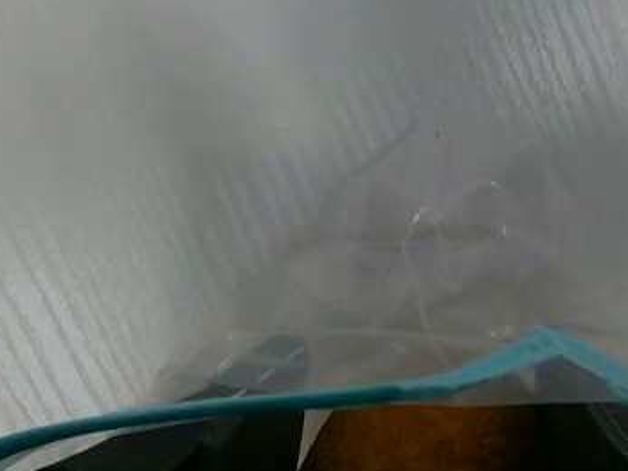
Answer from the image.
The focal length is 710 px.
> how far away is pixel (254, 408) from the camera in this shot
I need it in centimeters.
I'd estimate 10.8 cm.
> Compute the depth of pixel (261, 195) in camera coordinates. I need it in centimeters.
I'd say 15.9 cm.
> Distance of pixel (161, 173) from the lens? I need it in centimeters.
15.9 cm.
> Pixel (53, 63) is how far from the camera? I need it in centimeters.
Its depth is about 15.6 cm.
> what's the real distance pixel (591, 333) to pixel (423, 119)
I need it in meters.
Straight line: 0.065 m.
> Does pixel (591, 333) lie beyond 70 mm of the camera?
yes
